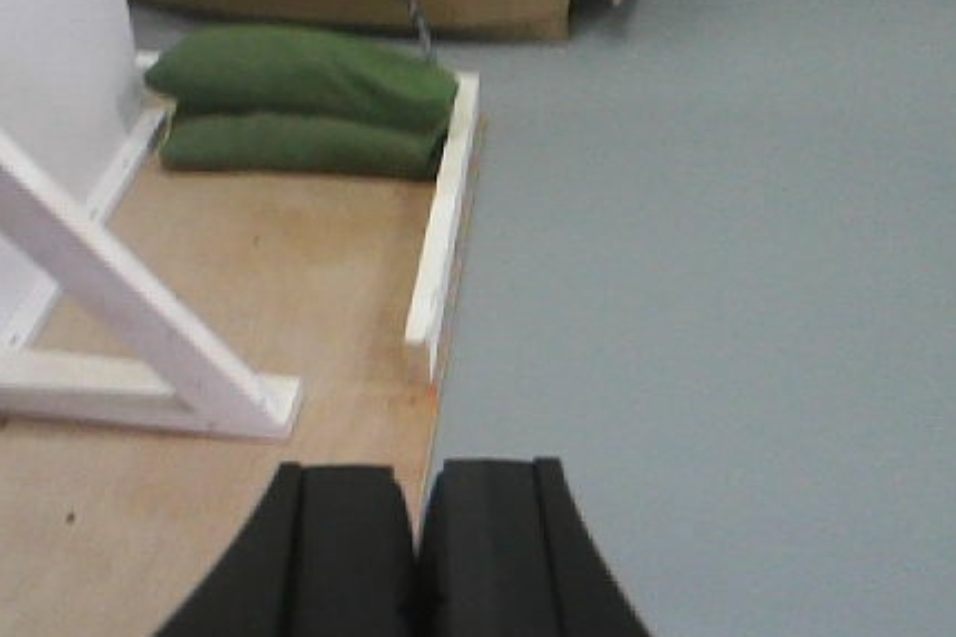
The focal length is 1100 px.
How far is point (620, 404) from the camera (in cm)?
135.5
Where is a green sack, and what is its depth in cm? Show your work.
Position in the image: (228, 67)
Edges: (158, 62), (455, 88)
Size in the image = sqrt((455 - 158)**2 + (88 - 62)**2) = 298 px
Real size ~ 45.3 cm
Depth = focal length * real size / size in the image = 1100 * 45.3 / 298 = 167.2 cm
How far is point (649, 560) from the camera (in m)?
1.18
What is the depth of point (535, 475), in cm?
13.1
